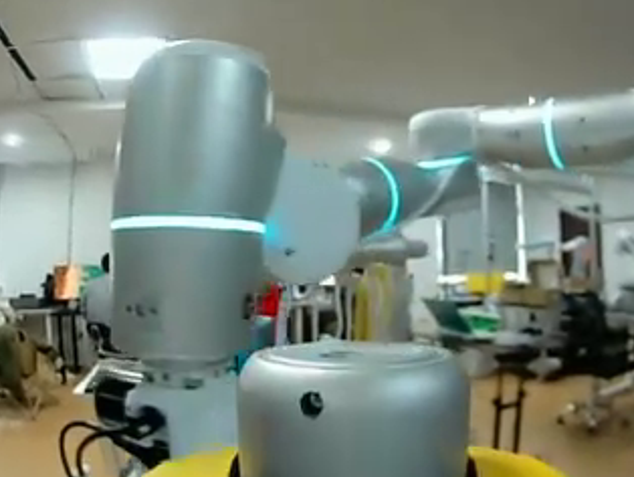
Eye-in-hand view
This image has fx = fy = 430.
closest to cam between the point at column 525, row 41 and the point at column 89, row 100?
The point at column 525, row 41 is the nearer one.
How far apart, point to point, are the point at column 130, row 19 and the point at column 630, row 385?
Approximately 455 cm.
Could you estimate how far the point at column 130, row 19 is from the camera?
Roughly 226 cm.
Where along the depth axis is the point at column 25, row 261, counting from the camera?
About 415 cm from the camera.
